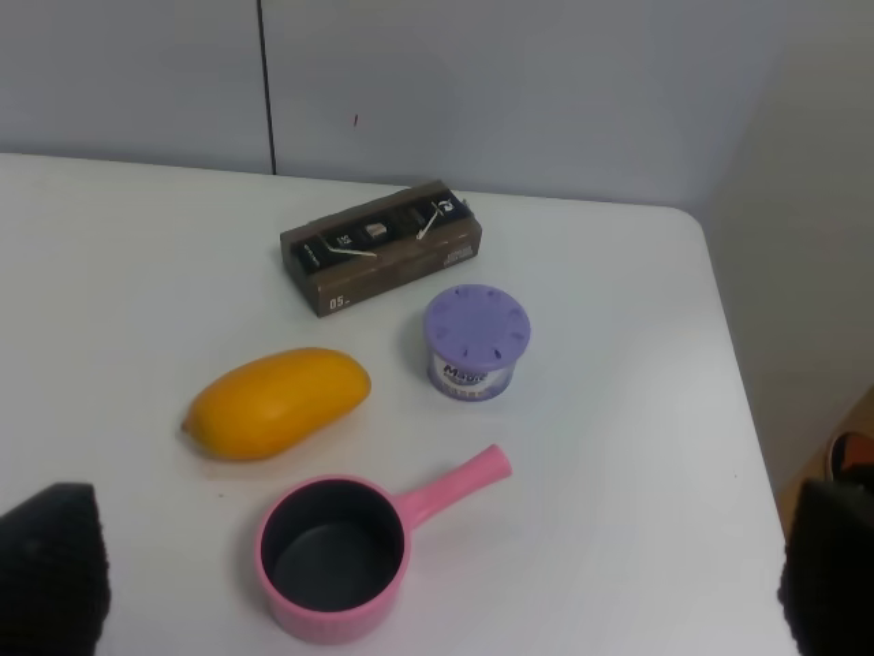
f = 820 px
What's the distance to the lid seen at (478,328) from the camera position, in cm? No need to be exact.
57 centimeters.
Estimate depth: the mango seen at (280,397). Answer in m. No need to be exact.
0.52 meters.
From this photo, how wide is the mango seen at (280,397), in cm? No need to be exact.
6 centimeters.
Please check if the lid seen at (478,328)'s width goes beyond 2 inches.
Yes.
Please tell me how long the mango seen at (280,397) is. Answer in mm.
112 millimeters.
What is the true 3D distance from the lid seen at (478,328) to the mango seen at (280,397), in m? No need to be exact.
0.15 meters.
